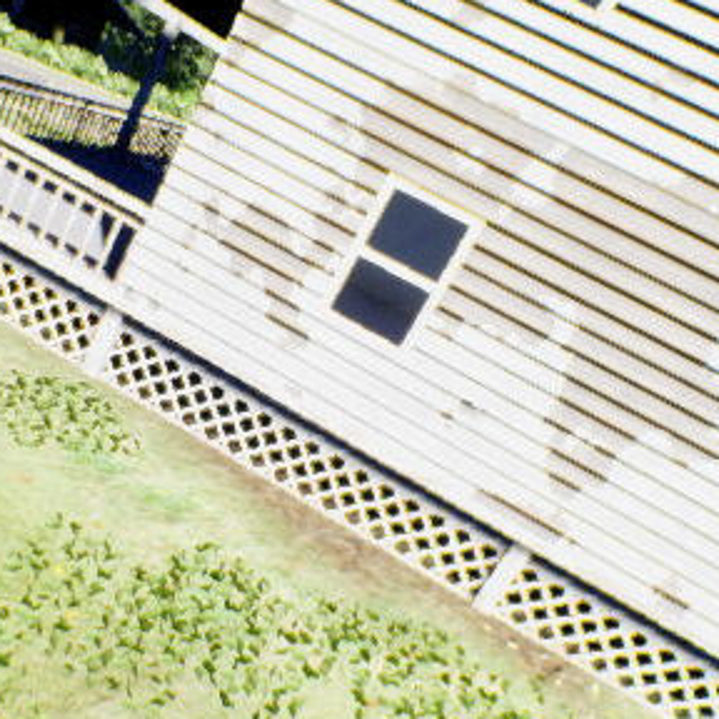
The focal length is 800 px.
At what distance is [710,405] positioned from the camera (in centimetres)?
809

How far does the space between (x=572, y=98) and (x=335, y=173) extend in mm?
2239

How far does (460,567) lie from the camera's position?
8.76 metres

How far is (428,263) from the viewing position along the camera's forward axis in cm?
1808

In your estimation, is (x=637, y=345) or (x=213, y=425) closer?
(x=637, y=345)

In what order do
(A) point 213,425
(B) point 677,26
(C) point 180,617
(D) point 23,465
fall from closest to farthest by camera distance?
(C) point 180,617, (D) point 23,465, (B) point 677,26, (A) point 213,425

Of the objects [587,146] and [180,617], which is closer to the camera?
[180,617]

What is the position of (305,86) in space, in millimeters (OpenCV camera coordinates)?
(-583, -2709, 7972)

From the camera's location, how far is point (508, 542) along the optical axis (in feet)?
28.4

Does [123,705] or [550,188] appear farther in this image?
[550,188]

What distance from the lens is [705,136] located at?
7.68 m

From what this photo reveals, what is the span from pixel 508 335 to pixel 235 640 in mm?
4033

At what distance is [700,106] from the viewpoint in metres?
7.64

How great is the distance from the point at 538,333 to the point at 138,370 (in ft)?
15.6

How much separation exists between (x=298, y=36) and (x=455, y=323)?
3.23 m

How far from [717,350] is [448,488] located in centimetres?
277

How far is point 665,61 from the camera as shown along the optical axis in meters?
7.60

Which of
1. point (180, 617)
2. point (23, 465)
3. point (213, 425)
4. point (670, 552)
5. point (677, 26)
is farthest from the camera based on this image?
point (213, 425)

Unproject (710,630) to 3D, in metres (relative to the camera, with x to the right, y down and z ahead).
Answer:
(3.32, 2.65, 8.48)

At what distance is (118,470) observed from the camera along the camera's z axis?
7258 millimetres

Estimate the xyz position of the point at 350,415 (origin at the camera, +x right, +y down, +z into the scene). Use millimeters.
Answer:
(-149, 593, 8518)

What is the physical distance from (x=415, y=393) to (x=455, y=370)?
0.46 m

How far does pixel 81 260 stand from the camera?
8680mm
